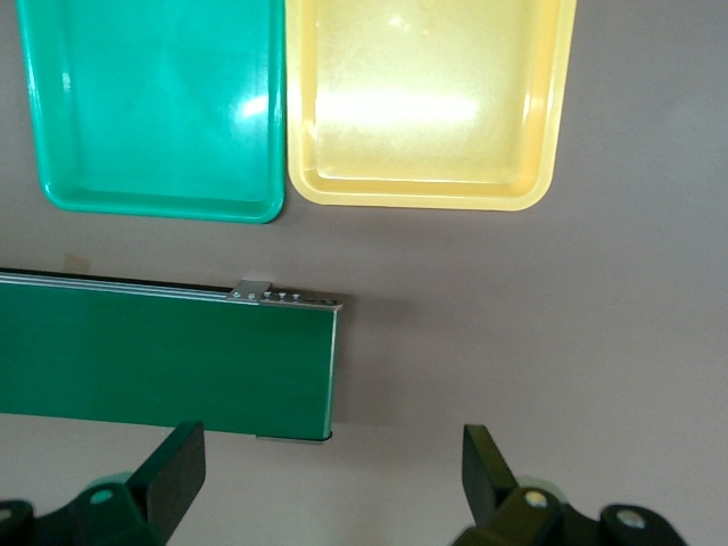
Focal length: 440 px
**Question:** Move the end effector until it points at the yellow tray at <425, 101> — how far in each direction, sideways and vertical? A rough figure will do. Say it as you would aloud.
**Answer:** Right by seventy-four millimetres, up by two hundred two millimetres.

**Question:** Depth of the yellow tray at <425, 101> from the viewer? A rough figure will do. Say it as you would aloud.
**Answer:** Four hundred forty-eight millimetres.

